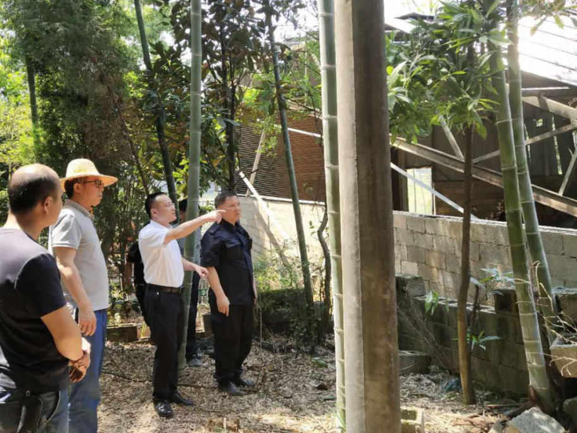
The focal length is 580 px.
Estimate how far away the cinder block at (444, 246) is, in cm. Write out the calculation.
Endpoints: (432, 242), (461, 246)
Actual span ~ 32.0 cm
Span in the image = sqrt((461 - 432)**2 + (246 - 242)**2) = 29 px
Depth = focal length * actual span / span in the image = 580 * 32.0 / 29 = 640.0 cm
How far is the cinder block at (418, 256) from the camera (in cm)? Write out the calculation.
Endpoints: (407, 250), (432, 255)
Actual span ~ 30.2 cm
Span in the image = sqrt((432 - 407)**2 + (255 - 250)**2) = 25 px
Depth = focal length * actual span / span in the image = 580 * 30.2 / 25 = 700.6 cm
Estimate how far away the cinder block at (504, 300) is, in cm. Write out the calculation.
Endpoints: (505, 286), (505, 312)
Actual span ~ 19.1 cm
Span in the image = 312 - 286 = 26 px
Depth = focal length * actual span / span in the image = 580 * 19.1 / 26 = 426.1 cm
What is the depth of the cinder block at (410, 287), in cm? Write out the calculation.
Endpoints: (396, 286), (424, 286)
Actual span ~ 26.6 cm
Span in the image = 424 - 396 = 28 px
Depth = focal length * actual span / span in the image = 580 * 26.6 / 28 = 551.0 cm
